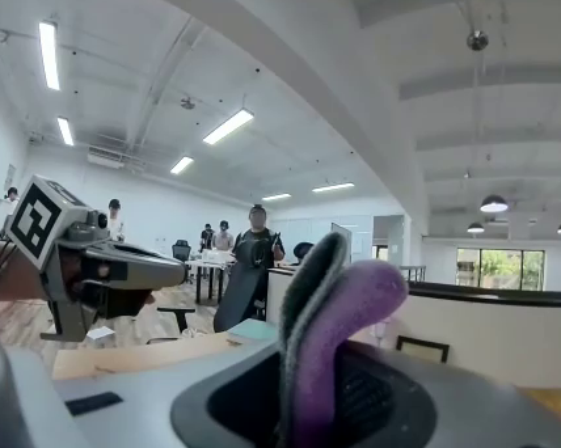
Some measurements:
I wonder if the cloth seen at 328,354 is further away from the camera than the point at 181,271.
Answer:
No.
How much deeper does the point at 138,121 sit in the image than the point at 232,85? Report lengths in feet.
Answer:
2
Depth estimate for the point at 304,106, please. Report lengths in feet.
Answer:
10
camera to the point at 327,84 distance pls
Report lengths in feet.
Answer:
4
What's the z-distance of the point at 138,336 from the camera? Report lengths in feet.
Answer:
6
Is the separation between the point at 462,178 and the camera under 5 ft?
Answer:
No.
